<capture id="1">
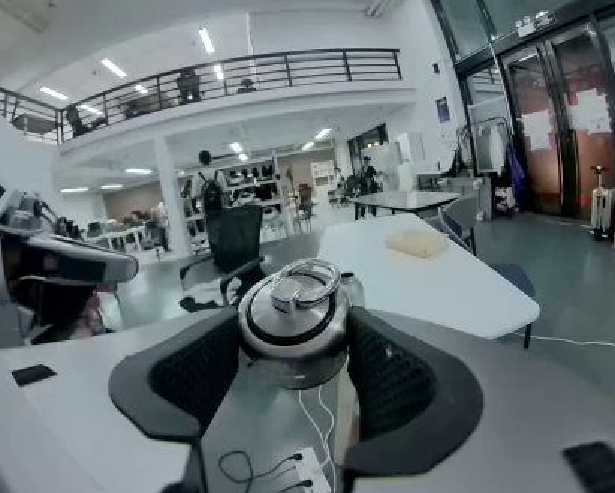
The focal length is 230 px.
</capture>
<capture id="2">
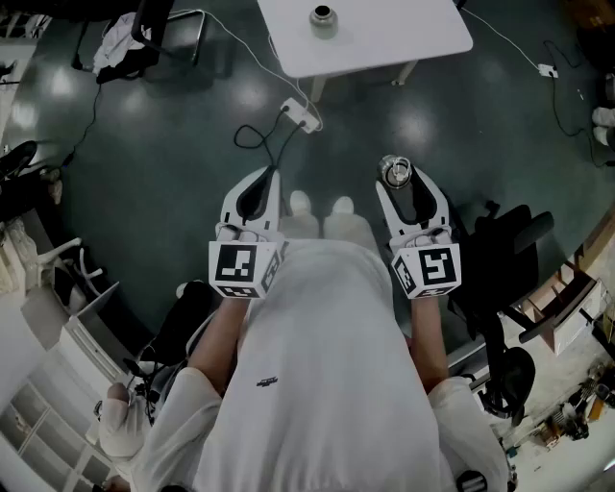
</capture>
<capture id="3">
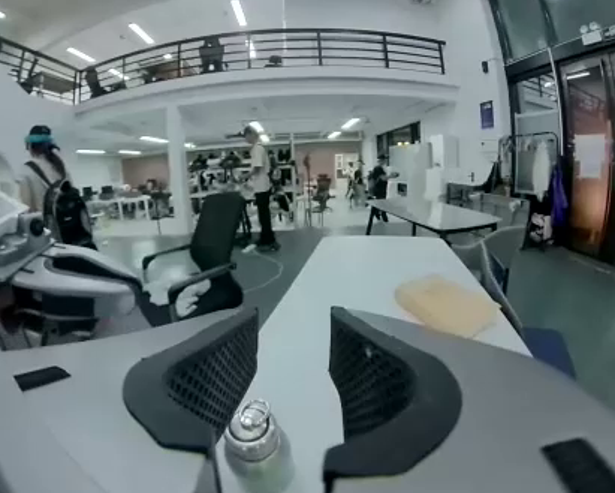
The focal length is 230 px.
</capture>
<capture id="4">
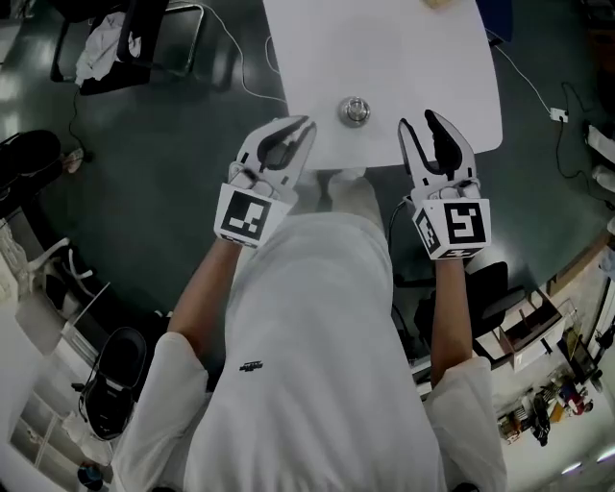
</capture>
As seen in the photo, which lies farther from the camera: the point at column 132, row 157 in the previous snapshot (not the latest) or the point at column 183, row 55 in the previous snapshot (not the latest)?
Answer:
the point at column 132, row 157 in the previous snapshot (not the latest)
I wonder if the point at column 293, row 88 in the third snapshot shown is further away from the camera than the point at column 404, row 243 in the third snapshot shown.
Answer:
yes
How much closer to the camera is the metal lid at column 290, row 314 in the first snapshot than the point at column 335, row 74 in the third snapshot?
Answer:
9.5 feet
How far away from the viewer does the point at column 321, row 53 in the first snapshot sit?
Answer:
roughly 11.2 feet
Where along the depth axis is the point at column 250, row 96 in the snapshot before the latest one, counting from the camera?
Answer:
roughly 10.2 feet
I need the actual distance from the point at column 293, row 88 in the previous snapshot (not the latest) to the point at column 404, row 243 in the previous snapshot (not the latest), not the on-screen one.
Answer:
roughly 11.1 feet
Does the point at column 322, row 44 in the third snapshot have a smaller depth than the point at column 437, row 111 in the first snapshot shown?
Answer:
yes
